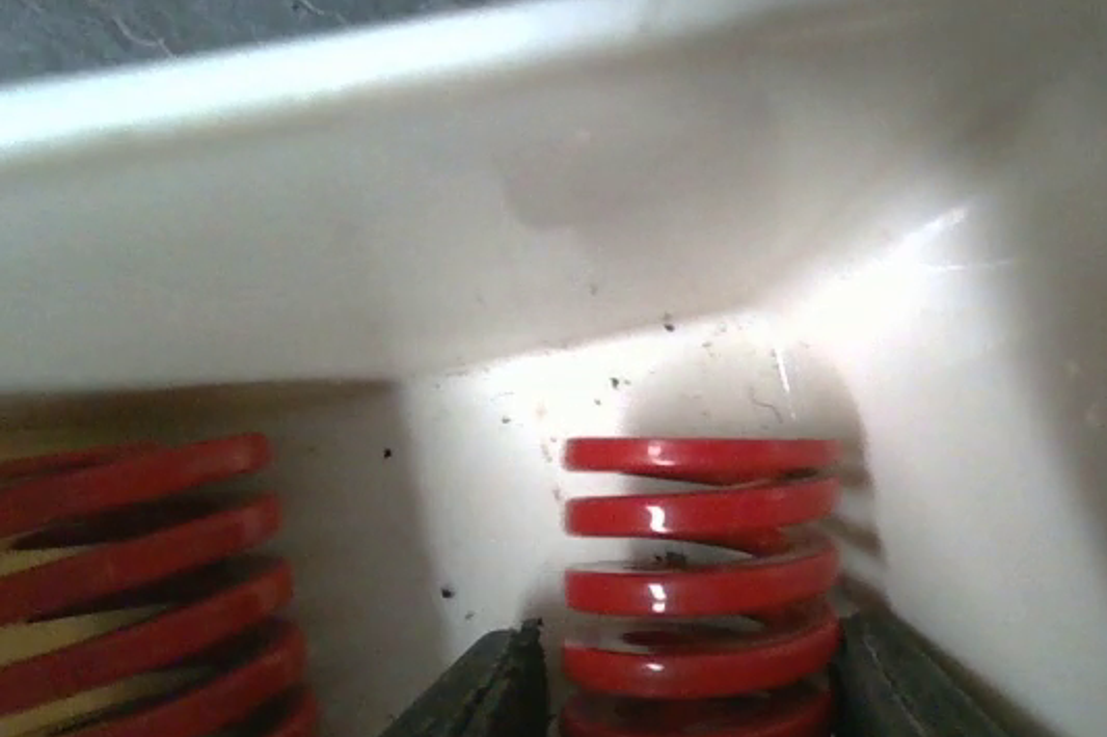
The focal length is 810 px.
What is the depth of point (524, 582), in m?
0.10
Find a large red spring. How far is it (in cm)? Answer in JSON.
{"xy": [694, 727], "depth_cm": 7.7}
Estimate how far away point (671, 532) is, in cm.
8.0
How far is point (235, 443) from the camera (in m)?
0.08
